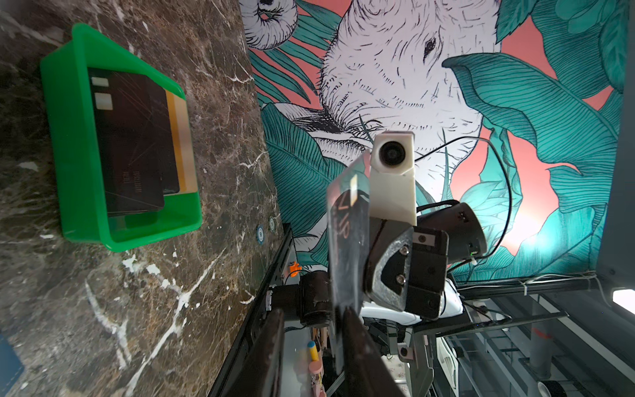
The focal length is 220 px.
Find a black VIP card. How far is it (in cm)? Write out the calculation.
Pixel: (122, 104)
Edge pixels: (118, 72), (136, 213)
Size in pixels = √((136 - 118)² + (213 - 72)²) = 142 px
Real size ≈ 9.9 cm
Depth = focal length · real size / size in pixels = 220 · 9.9 / 142 = 15.3 cm
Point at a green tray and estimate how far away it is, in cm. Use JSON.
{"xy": [91, 50], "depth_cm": 14.5}
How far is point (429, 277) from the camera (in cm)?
19.1
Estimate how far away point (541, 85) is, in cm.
59.0
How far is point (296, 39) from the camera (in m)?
0.63
